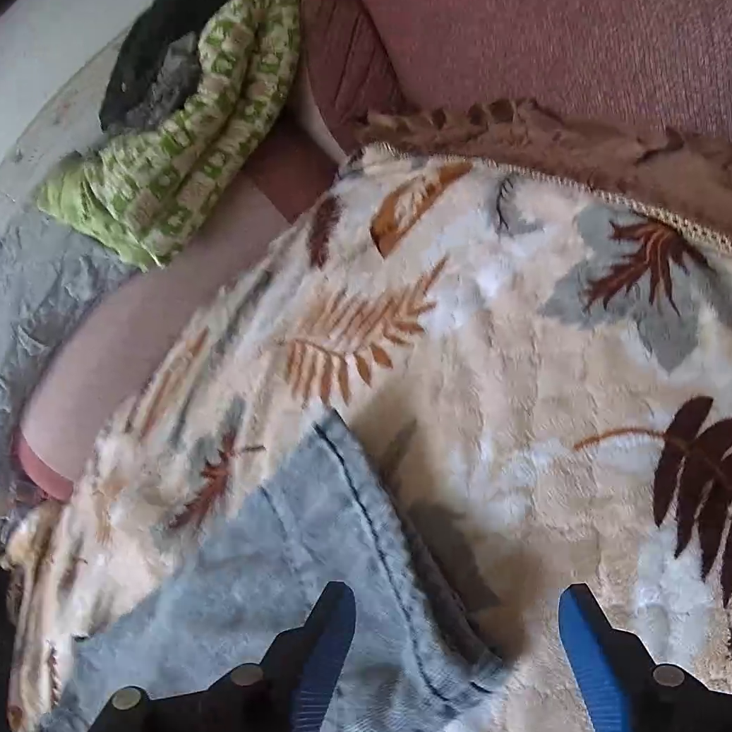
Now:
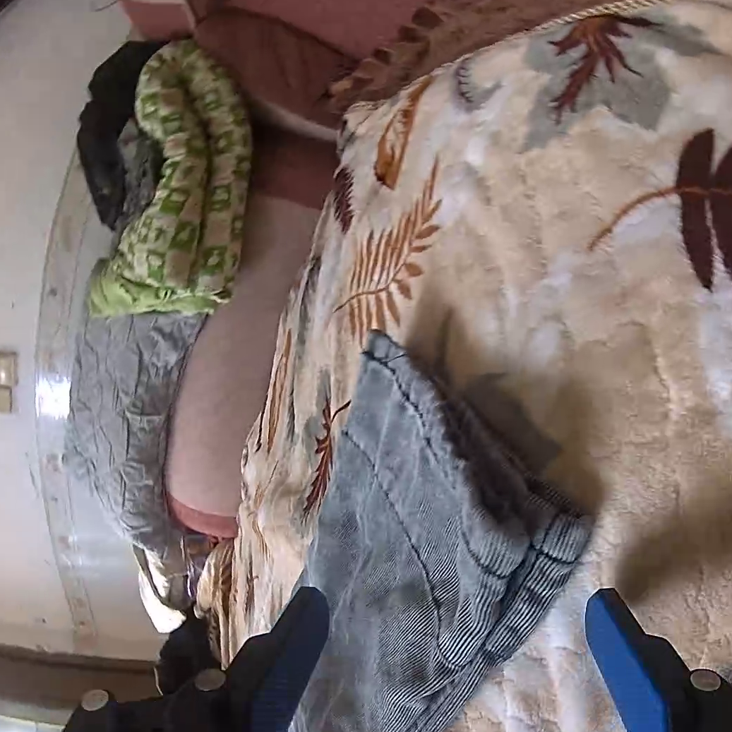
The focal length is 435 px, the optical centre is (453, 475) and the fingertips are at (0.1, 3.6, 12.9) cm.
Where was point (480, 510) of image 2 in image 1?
[442, 644]
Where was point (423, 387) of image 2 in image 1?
[380, 497]
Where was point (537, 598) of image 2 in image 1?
[451, 713]
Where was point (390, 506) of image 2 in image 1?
[298, 584]
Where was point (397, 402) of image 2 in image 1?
[340, 494]
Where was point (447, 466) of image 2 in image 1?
[403, 590]
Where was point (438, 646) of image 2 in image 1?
out of view
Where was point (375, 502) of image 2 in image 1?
[275, 571]
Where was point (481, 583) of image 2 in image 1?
[424, 700]
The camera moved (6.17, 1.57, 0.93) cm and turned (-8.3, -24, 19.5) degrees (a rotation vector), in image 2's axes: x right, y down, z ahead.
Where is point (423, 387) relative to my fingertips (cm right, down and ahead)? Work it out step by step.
In image 1: (380, 497)
Lens distortion: small
Without the rotation = (380, 497) rotated by (8.3, 24, -19.5) degrees = (563, 426)
Parallax in x = 563 - 423 = 140 px
Pixels from centre = 563 - 453 = 110 px
Depth = (focal length * move right - pixels from centre * move ahead) / parallax = (435 * 6.17 - 110 * 0.93) / 140 = (2683.95 - 102.3) / 140 = 2581.65 / 140 = 18.4 cm
Right of the camera = (x - centre x) * depth / focal length = (423 - 453) * 18.4 / 435 = -1.3 cm
Down from the camera = (y - centre y) * depth / focal length = (387 - 475) * 18.4 / 435 = -3.7 cm
From the fingertips = (right, down, depth) - fingertips = (-1.3, -3.7, 18.4) - (0.1, 3.6, 12.9) = (-1.4, -7.3, 5.5) cm
Would the fingertips close on that exact spot? no
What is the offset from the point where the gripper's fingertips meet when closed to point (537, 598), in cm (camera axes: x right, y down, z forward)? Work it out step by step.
In image 1: (451, 713)
Lens distortion: noticeable, but triangulation still works here
Without the rotation = (451, 713) rotated by (8.3, 24, -19.5) degrees = (712, 616)
Parallax in x = 712 - 537 = 175 px
Pixels from centre = 712 - 453 = 259 px
Depth = (focal length * move right - pixels from centre * move ahead) / parallax = (435 * 6.17 - 259 * 0.93) / 175 = (2683.95 - 240.87) / 175 = 2443.08 / 175 = 14.0 cm
Right of the camera ~ 2.8 cm
Down from the camera ~ 4.1 cm
From the fingertips = (right, down, depth) - fingertips = (2.8, 4.1, 14.0) - (0.1, 3.6, 12.9) = (2.7, 0.5, 1.1) cm
Would the fingertips close on that exact spot? maybe
